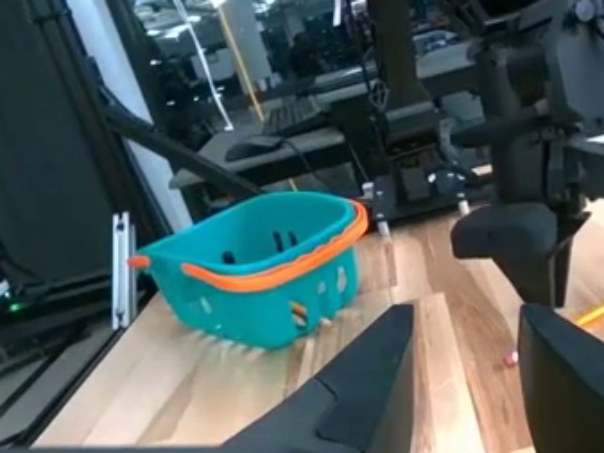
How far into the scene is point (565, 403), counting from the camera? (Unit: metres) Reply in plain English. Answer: Looking through the camera, point (565, 403) is about 0.076 m away.
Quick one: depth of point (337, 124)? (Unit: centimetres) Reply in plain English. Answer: Point (337, 124) is at a depth of 123.1 cm.
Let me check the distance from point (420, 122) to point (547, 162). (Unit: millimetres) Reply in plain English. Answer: distance from point (420, 122) to point (547, 162) is roughly 354 mm
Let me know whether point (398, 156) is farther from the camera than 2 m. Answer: no
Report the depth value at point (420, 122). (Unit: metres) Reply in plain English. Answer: Looking through the camera, point (420, 122) is about 0.704 m away.
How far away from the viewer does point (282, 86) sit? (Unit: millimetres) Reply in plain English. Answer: The estimated depth of point (282, 86) from the camera is 3547 mm.
